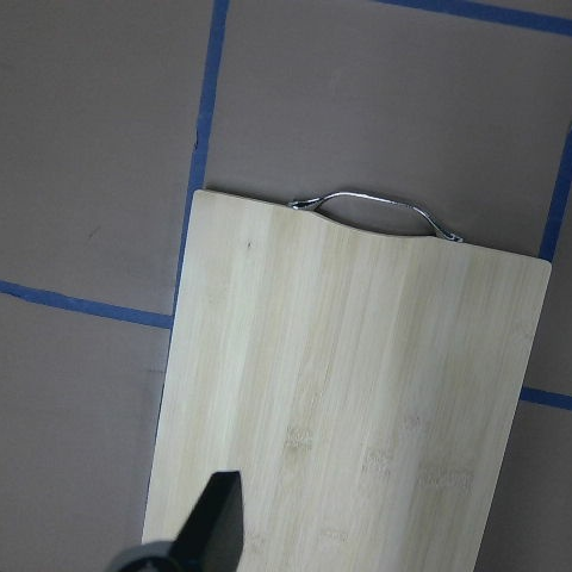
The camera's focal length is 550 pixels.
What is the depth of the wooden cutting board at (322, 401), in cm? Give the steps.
Actual size ≈ 24.0 cm
Edge pixels: (167, 369), (507, 439)
Apparent size = √((507 - 167)² + (439 - 369)²) = 347 px
Depth = focal length · actual size / apparent size = 550 · 24.0 / 347 = 38.0 cm
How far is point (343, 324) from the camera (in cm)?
37.3
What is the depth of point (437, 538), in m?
0.390
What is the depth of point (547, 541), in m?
0.398
